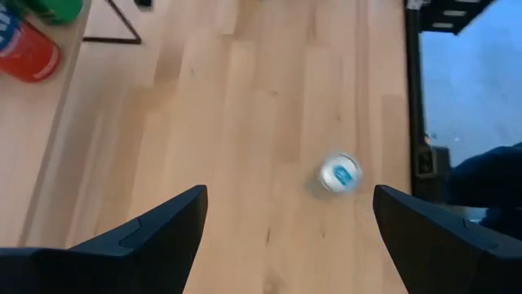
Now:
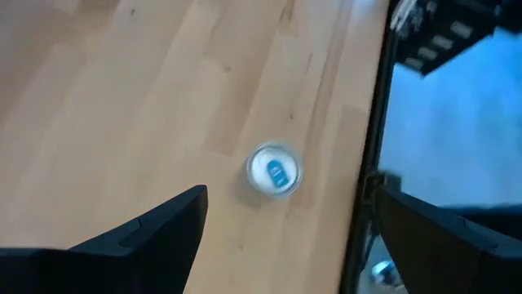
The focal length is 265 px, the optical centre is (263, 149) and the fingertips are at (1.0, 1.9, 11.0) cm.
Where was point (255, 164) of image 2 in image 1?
[324, 172]
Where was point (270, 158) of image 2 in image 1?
[334, 165]
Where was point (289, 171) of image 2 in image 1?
[351, 170]
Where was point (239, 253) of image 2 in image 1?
[322, 241]
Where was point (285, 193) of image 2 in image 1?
[351, 187]
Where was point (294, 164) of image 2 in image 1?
[352, 163]
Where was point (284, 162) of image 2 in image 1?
[345, 165]
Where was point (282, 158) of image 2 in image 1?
[342, 162]
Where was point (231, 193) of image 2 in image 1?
[306, 194]
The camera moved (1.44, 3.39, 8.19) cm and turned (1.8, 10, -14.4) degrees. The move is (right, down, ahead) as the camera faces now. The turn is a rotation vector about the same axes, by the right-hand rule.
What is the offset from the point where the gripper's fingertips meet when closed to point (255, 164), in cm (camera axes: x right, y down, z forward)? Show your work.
Same point in image 1: (324, 172)
Lens distortion: small
Without the rotation = (324, 172) rotated by (-1.8, -10, 14.4) degrees = (269, 188)
Disparity in y = 188 − 164 = 24 px
Pixels from centre = 188 − 149 = 39 px
Depth = (focal length × move down − pixels from centre × move ahead) ÷ disparity = (265 × 3.39 − 39 × 8.19) ÷ 24 = (898.35 − 319.41) ÷ 24 = 578.94 ÷ 24 = 24.1 cm
Right of the camera = (x − centre x) × depth ÷ focal length = (255 − 263) × 24.1 ÷ 265 = -0.7 cm
Down from the camera = (y − centre y) × depth ÷ focal length = (164 − 149) × 24.1 ÷ 265 = 1.4 cm
Offset = (right, down, depth) − fingertips = (-0.7, 1.4, 24.1) − (1.0, 1.9, 11.0) = (-1.7, -0.5, 13.1) cm
Between the fingers? no
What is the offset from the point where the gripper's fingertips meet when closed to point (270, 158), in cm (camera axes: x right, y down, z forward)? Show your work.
Same point in image 1: (334, 165)
Lens distortion: small
Without the rotation = (334, 165) rotated by (-1.8, -10, 14.4) degrees = (280, 184)
Disparity in y = 184 − 158 = 26 px
Pixels from centre = 184 − 149 = 35 px
Depth = (focal length × move down − pixels from centre × move ahead) ÷ disparity = (265 × 3.39 − 35 × 8.19) ÷ 26 = (898.35 − 286.65) ÷ 26 = 611.7 ÷ 26 = 23.5 cm
Right of the camera = (x − centre x) × depth ÷ focal length = (270 − 263) × 23.5 ÷ 265 = 0.6 cm
Down from the camera = (y − centre y) × depth ÷ focal length = (158 − 149) × 23.5 ÷ 265 = 0.8 cm
Offset = (right, down, depth) − fingertips = (0.6, 0.8, 23.5) − (1.0, 1.9, 11.0) = (-0.4, -1.1, 12.5) cm
Between the fingers? no
